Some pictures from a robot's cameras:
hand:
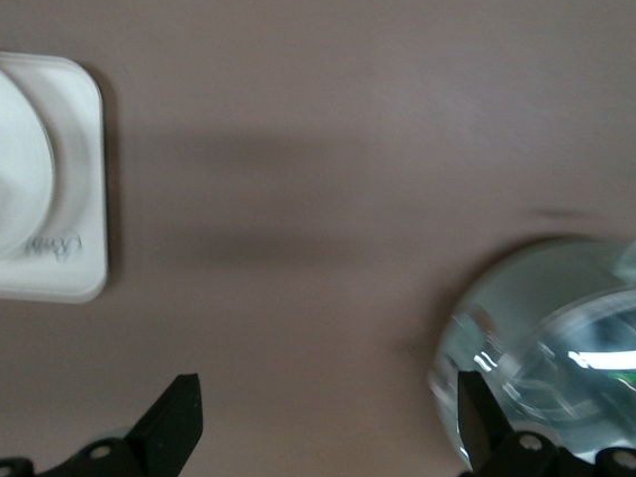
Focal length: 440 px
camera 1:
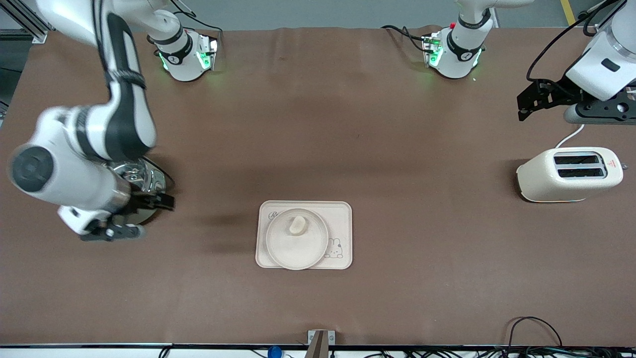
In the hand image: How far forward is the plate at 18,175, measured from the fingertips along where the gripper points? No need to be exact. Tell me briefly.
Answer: 25 cm or so.
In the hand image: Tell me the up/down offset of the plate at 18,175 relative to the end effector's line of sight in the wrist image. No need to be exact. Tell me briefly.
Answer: 7 cm up.
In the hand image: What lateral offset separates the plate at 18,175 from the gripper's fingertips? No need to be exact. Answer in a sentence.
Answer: That's 30 cm to the left.
